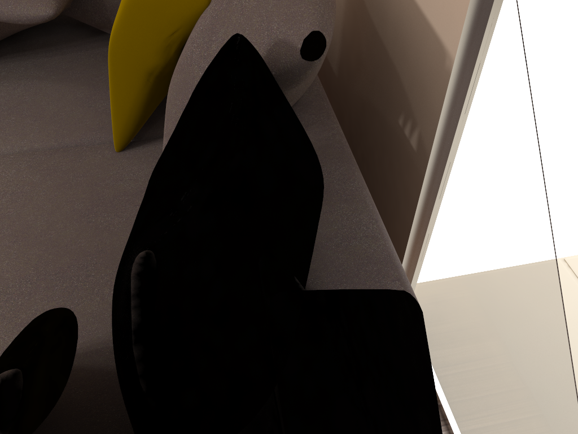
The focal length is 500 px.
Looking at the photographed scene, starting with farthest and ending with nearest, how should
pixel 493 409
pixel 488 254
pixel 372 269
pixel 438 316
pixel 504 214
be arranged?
pixel 438 316
pixel 493 409
pixel 488 254
pixel 504 214
pixel 372 269

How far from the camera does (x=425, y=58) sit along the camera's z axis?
1.16 m

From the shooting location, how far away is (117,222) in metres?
1.24

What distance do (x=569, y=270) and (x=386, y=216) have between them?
0.77 metres

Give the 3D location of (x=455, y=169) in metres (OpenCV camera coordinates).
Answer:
(0.39, -0.11, 1.18)

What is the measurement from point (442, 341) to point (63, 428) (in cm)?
98

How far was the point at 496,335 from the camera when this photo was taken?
1.11 m

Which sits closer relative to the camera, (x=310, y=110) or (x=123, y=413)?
(x=123, y=413)

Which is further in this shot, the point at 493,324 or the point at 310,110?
the point at 310,110

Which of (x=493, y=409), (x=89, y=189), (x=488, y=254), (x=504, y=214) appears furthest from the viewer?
(x=89, y=189)

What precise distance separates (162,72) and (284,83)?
0.54 meters

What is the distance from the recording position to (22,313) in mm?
1048

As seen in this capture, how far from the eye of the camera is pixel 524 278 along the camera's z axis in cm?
97

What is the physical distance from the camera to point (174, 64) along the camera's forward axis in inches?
52.8

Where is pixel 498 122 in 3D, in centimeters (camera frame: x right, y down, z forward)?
(41, -18, 98)

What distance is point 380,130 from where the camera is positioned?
1540 millimetres

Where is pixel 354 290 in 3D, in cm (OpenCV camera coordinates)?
(18, 20, 135)

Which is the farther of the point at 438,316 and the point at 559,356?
the point at 438,316

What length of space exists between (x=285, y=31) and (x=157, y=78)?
56 centimetres

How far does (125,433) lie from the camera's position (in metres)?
0.91

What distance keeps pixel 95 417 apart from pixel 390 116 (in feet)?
3.48

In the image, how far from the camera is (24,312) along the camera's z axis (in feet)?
3.44

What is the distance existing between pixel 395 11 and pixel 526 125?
56 centimetres
